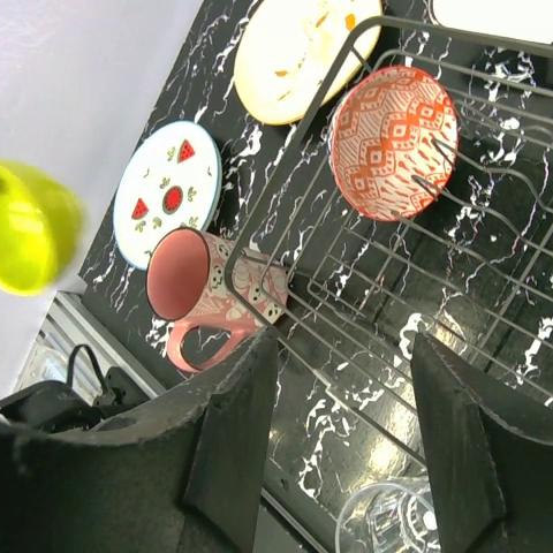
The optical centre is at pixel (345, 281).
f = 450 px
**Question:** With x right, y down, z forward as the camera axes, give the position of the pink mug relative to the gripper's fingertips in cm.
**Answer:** (-14.0, -0.8, 25.7)

